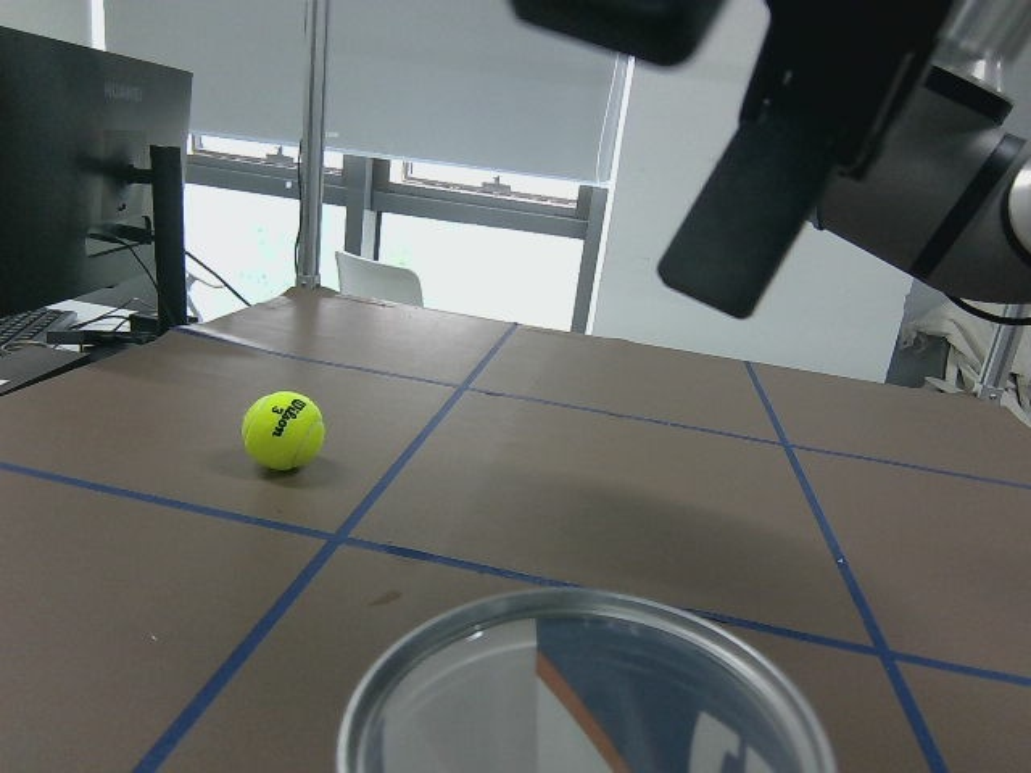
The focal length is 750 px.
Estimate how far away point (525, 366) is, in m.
1.059
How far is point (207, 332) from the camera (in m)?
1.013
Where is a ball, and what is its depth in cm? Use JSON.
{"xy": [284, 430], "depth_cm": 62.9}
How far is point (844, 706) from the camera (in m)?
0.457
